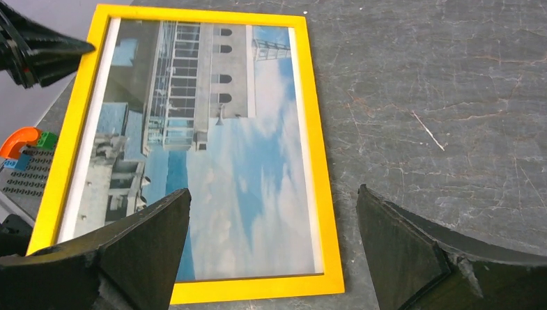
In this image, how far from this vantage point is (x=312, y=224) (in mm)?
377

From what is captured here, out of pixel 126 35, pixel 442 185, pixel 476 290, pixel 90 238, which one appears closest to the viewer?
pixel 476 290

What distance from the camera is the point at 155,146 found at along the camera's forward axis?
1.321 feet

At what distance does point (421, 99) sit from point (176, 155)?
1.121 ft

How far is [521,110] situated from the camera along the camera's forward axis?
0.367 metres

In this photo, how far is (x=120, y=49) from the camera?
0.455 metres

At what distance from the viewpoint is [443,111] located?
0.396 metres

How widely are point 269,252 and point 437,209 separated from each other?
0.207 metres

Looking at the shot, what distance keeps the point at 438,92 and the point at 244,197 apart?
0.980ft

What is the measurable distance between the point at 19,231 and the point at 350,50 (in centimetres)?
62.8

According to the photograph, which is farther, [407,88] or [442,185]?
[407,88]

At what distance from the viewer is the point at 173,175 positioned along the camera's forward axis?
0.392 meters

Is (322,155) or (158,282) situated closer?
(158,282)

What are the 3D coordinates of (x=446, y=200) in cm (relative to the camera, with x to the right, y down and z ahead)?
(20.4, 5.4, 35.1)

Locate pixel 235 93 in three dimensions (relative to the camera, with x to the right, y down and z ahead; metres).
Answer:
(-0.057, -0.093, 0.457)

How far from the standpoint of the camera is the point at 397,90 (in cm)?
42.8

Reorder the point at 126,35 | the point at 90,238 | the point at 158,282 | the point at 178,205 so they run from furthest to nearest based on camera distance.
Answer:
the point at 126,35 > the point at 178,205 > the point at 158,282 > the point at 90,238

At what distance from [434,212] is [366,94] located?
18.9cm

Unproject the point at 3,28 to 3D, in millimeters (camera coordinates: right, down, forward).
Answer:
(-334, -157, 376)

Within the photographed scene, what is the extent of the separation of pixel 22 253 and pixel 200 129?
0.348 m

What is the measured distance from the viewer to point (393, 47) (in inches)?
18.14

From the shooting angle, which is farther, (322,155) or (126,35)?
(126,35)

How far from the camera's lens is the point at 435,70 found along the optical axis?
1.390 ft
